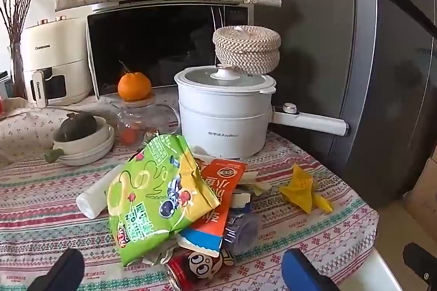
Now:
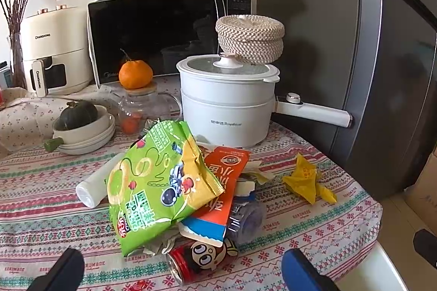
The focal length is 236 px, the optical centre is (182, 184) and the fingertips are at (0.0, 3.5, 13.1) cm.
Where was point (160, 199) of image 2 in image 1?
[158, 211]
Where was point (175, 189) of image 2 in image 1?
[172, 202]
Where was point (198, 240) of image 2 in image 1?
[195, 251]
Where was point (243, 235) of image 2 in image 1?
[239, 245]
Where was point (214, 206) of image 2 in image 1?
[211, 217]
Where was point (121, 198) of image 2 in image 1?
[121, 209]
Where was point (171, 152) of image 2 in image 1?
[169, 165]
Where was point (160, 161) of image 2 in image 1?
[159, 174]
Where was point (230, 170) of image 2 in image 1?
[225, 183]
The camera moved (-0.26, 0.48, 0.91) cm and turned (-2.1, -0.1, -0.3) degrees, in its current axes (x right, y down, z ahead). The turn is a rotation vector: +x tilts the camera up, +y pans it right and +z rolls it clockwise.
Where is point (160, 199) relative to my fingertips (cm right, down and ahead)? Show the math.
Same point in image 1: (158, 211)
Lens distortion: small
Corrected for the turn = (158, 211) rotated by (2.1, 0.1, 0.3) degrees = (158, 202)
Parallax in y = 202 - 199 = 3 px, too small to triangulate
Depth by eye ~ 28.4 cm
Right of the camera = (x - centre x) * depth / focal length = (160 - 182) * 28.4 / 236 = -2.6 cm
Down from the camera = (y - centre y) * depth / focal length = (199 - 184) * 28.4 / 236 = 1.8 cm
Offset = (right, down, depth) - fingertips = (-2.6, 1.8, 28.4) - (0.0, 3.5, 13.1) = (-2.6, -1.7, 15.3) cm
Would closing now pinch that exact spot? no
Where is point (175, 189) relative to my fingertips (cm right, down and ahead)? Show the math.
Same point in image 1: (172, 202)
Lens distortion: small
Corrected for the turn = (172, 202) rotated by (2.1, 0.1, 0.3) degrees = (172, 193)
Parallax in y = 193 - 189 = 4 px, too small to triangulate
Depth by eye ~ 27.5 cm
Right of the camera = (x - centre x) * depth / focal length = (175 - 182) * 27.5 / 236 = -0.8 cm
Down from the camera = (y - centre y) * depth / focal length = (189 - 184) * 27.5 / 236 = 0.6 cm
Offset = (right, down, depth) - fingertips = (-0.8, 0.6, 27.5) - (0.0, 3.5, 13.1) = (-0.8, -2.9, 14.4) cm
Would closing now pinch that exact spot? no
